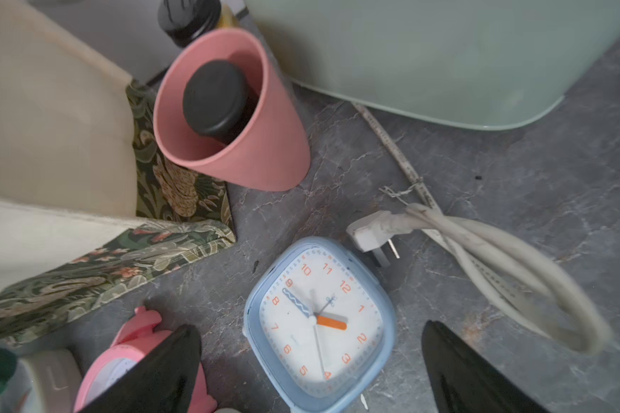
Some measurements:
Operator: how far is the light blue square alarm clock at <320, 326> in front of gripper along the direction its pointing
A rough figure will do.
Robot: 5 centimetres
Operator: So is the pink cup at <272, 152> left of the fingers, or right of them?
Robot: Left
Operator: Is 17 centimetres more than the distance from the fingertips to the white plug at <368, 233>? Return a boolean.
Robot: True
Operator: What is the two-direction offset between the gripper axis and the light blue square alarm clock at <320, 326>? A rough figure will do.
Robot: 1 centimetre to the right, 6 centimetres down
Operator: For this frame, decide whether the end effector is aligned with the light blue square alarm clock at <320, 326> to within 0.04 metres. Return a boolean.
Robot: False
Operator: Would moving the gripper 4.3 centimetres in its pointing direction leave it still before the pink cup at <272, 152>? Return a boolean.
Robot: True
